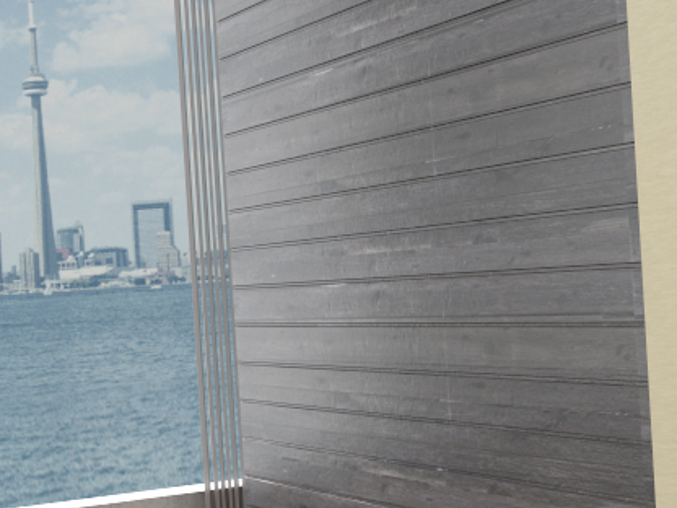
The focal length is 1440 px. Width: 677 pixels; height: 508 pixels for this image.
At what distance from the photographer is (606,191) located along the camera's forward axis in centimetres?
315

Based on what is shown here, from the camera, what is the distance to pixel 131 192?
34.1 meters

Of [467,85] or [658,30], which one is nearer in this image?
[658,30]

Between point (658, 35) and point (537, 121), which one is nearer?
point (658, 35)

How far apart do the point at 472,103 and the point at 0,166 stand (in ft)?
104

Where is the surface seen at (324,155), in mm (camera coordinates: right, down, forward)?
(-42, -286, 4228)

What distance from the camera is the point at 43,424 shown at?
112 ft

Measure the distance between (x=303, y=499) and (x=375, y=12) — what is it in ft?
4.96

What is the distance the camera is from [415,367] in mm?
3848

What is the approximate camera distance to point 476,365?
3.61 meters

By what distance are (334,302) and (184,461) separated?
99.6ft

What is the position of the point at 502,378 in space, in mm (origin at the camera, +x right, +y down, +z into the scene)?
(396, 303, 3520)

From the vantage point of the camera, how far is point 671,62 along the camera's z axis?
1.70 m

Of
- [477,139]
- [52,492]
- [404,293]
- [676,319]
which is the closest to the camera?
[676,319]

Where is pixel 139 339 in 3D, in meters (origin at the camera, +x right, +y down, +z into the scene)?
(-4.74, 2.03, 34.05)

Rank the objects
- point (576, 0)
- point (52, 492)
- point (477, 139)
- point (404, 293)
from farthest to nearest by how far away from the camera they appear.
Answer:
point (52, 492) > point (404, 293) > point (477, 139) > point (576, 0)

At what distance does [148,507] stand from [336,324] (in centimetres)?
139

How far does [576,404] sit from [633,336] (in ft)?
0.84

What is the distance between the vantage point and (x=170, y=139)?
34099 millimetres

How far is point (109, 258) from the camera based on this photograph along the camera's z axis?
3407 cm

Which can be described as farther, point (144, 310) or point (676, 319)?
point (144, 310)

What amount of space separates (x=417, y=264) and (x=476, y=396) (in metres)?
0.41

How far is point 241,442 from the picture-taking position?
5314mm
